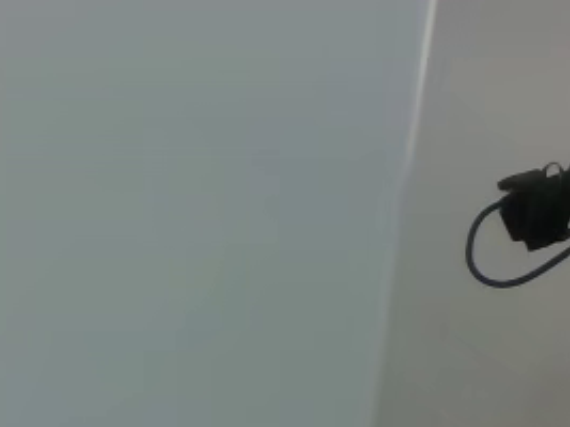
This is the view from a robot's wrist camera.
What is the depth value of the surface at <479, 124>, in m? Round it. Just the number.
1.97

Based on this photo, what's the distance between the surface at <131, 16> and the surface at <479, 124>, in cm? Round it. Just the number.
104

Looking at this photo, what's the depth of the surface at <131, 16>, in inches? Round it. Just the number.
40

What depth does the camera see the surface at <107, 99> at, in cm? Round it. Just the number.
100

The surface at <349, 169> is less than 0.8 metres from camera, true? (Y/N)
N

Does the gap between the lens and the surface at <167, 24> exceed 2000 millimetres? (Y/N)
N

